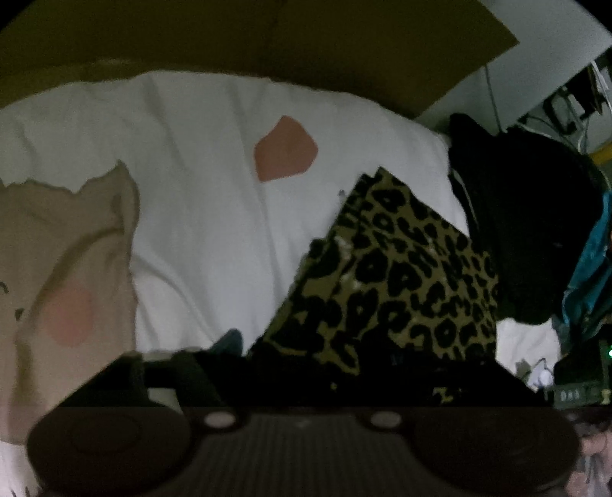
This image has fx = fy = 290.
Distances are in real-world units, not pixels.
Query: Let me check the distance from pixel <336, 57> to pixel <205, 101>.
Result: Around 6.3 in
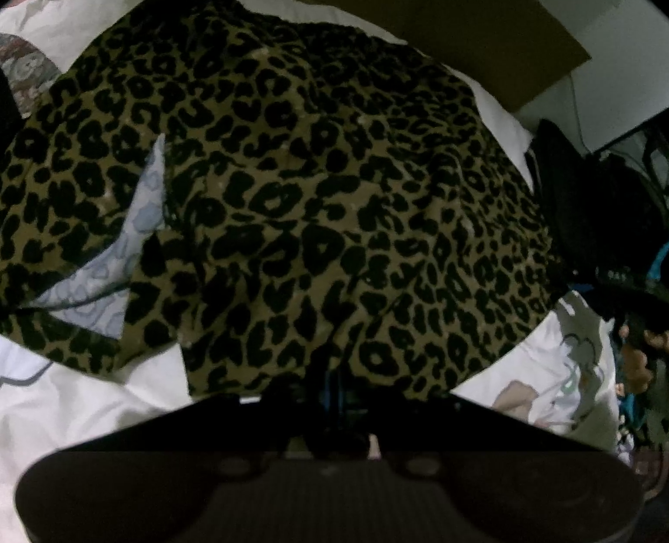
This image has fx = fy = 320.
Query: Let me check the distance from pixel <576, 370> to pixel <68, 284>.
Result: Around 18.5 in
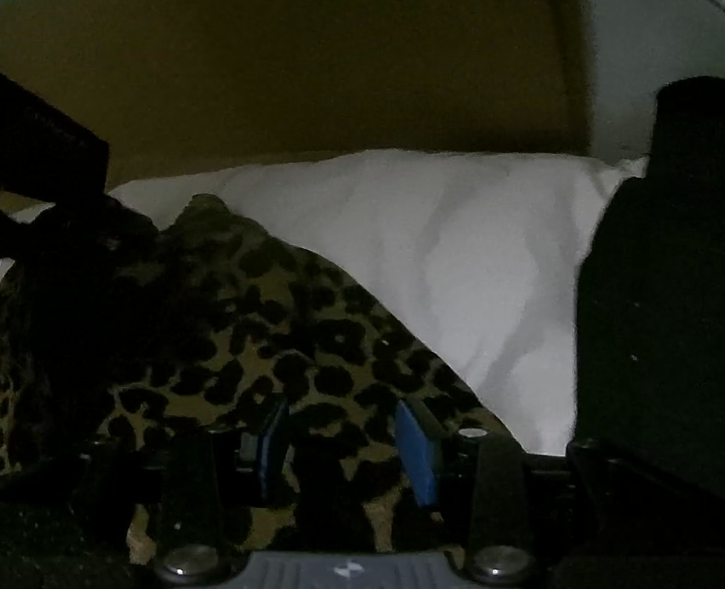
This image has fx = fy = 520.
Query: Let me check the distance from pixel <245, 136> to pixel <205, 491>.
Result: Around 14.4 in
